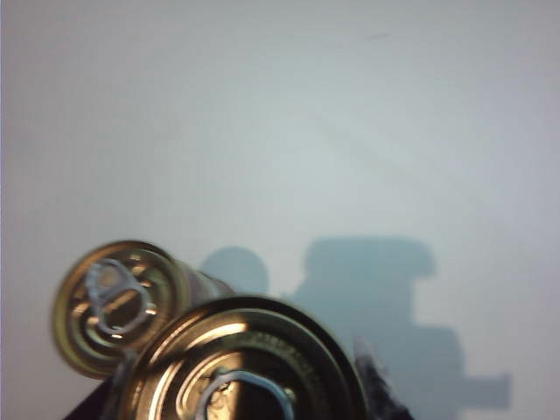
From the can at pixel <241, 363>, how far is pixel <503, 374>?
Options: 44.7 cm | 12.6 cm | 84.2 cm | 23.7 cm
23.7 cm
what is distance of pixel <293, 26> to the camera
Options: 18.3 cm | 36.3 cm | 9.2 cm
36.3 cm
Distance between pixel <248, 299> and pixel <45, 293> please
Options: 29.9 cm | 44.7 cm
29.9 cm
Report the depth value at the can at pixel <241, 363>.
Options: 26.6 cm | 15.5 cm | 45.6 cm | 9.1 cm
9.1 cm
